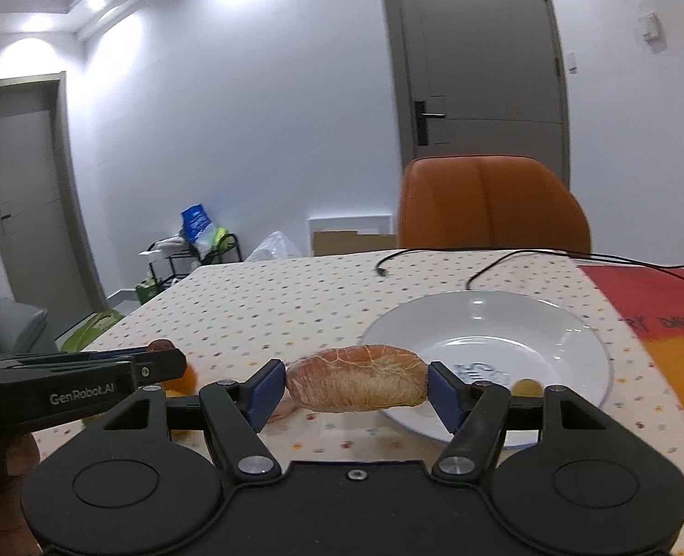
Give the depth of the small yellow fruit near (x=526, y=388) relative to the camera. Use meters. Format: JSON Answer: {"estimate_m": 0.21}
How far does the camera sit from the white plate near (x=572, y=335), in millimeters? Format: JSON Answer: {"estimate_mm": 250}
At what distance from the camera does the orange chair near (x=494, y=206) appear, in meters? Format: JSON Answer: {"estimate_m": 0.69}
